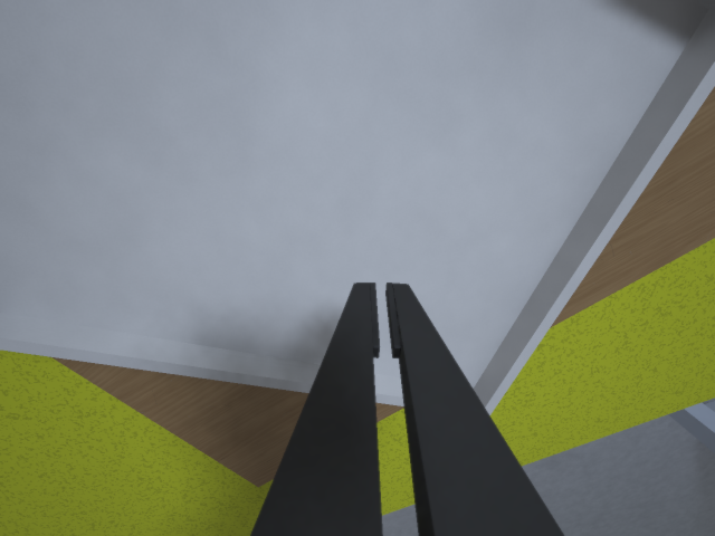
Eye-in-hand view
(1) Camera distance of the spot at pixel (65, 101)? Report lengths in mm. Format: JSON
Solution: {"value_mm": 124}
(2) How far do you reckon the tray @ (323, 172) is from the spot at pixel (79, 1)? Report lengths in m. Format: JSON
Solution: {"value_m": 0.106}
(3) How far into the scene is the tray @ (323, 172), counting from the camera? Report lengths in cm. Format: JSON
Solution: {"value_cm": 14.8}
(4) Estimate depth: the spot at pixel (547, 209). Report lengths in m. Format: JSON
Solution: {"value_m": 0.169}
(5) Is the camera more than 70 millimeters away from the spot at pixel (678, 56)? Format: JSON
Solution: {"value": true}
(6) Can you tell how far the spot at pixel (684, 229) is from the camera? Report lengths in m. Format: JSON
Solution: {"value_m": 0.189}
